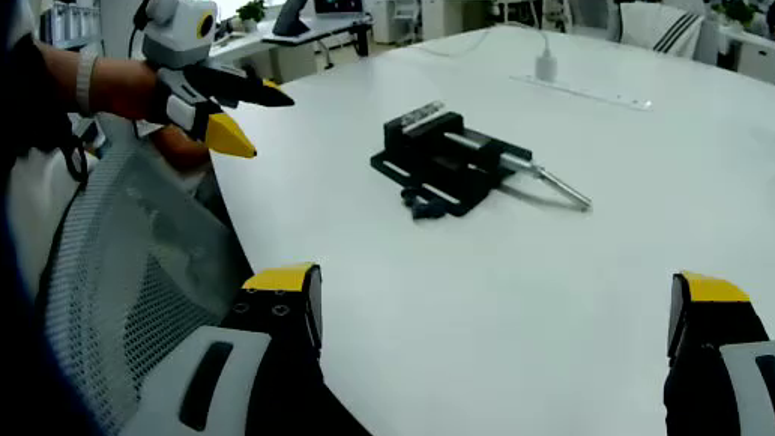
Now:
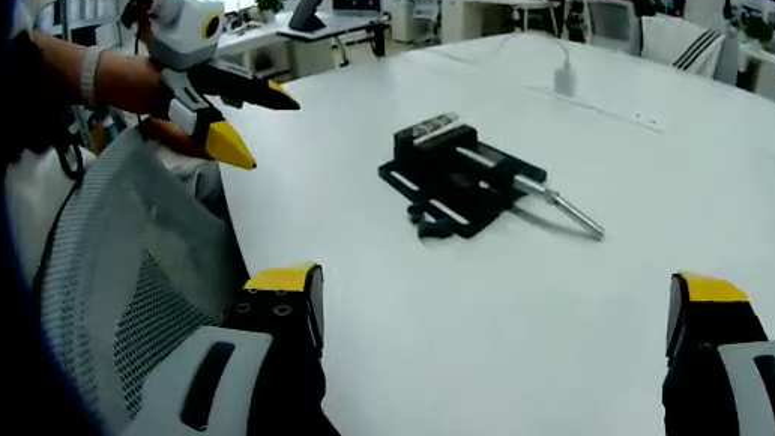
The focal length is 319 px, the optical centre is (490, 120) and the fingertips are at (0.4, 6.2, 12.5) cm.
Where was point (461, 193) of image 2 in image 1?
[451, 175]
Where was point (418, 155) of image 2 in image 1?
[407, 143]
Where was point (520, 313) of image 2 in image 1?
[514, 283]
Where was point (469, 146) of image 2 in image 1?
[456, 131]
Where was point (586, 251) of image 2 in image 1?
[575, 224]
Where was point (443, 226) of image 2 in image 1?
[435, 207]
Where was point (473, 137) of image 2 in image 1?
[460, 123]
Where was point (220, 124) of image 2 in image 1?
[219, 115]
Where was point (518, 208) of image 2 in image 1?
[507, 186]
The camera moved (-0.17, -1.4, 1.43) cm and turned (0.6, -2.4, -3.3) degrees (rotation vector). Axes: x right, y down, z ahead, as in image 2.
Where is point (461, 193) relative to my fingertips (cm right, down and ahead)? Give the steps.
In image 1: (451, 175)
Lens distortion: small
Corrected for the turn = (451, 175) rotated by (-0.6, 2.4, 3.3) degrees = (461, 176)
Disparity in y = 176 - 193 = -17 px
Pixels from centre = 176 - 120 = 56 px
Depth = (focal length * move down - pixels from centre * move ahead) / disparity = (319 * (-1.4) - 56 * 1.43) / (-17) = (-446.6 - 80.08) / (-17) = -526.68 / (-17) = 31.0 cm
Right of the camera = (x - centre x) * depth / focal length = (461 - 490) * 31.0 / 319 = -2.8 cm
Down from the camera = (y - centre y) * depth / focal length = (193 - 120) * 31.0 / 319 = 7.1 cm
From the fingertips = (right, down, depth) - fingertips = (-2.8, 7.1, 31.0) - (0.4, 6.2, 12.5) = (-3.2, 0.9, 18.5) cm
Would the fingertips close on that exact spot? no
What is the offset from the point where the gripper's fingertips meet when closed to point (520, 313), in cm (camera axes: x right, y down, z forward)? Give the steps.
In image 1: (514, 283)
Lens distortion: too large to triangulate
Depth: about 20.1 cm
Right of the camera: about 2.2 cm
Down from the camera: about 14.0 cm
From the fingertips = (right, down, depth) - fingertips = (2.2, 14.0, 20.1) - (0.4, 6.2, 12.5) = (1.8, 7.8, 7.6) cm
Would the fingertips close on that exact spot? no
